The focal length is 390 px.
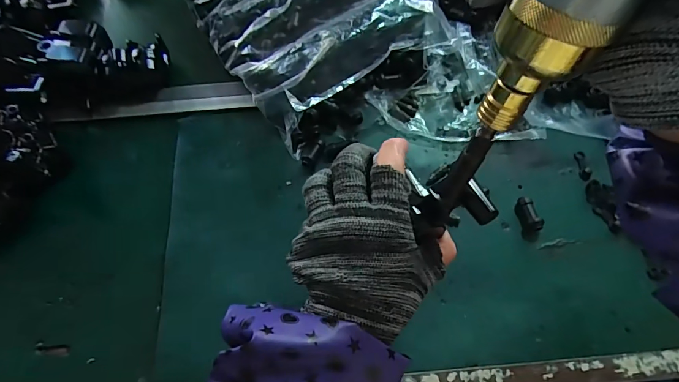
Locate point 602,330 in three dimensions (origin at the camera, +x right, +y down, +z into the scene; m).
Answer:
(0.221, 0.117, 0.329)

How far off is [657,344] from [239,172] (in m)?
0.39

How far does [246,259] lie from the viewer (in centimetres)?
35.2

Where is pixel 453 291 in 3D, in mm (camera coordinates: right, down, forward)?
(100, 87, 341)

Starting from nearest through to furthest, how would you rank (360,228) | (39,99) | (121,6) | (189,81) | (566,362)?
(360,228) → (566,362) → (39,99) → (189,81) → (121,6)

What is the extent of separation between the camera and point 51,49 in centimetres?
39.2

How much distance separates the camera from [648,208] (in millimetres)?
159

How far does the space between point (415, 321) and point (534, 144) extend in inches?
8.47

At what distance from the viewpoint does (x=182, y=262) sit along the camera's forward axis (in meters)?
0.36

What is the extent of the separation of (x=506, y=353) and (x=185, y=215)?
1.019 ft

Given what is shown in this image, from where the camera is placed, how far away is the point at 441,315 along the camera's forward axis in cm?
33.3

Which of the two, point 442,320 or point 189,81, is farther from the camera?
point 189,81

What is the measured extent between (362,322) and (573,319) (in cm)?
22.5

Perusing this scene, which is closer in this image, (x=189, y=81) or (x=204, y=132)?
(x=204, y=132)

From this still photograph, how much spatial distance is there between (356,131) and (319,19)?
11.7cm

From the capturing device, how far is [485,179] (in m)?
0.39

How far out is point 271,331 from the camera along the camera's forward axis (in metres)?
0.20

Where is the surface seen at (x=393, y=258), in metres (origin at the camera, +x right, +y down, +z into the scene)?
(0.030, 0.037, 0.216)

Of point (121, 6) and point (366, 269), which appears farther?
point (121, 6)

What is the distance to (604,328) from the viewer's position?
33.0 cm

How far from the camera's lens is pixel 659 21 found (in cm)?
11.9

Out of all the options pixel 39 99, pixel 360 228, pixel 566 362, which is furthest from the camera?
pixel 39 99

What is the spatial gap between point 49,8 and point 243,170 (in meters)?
0.32
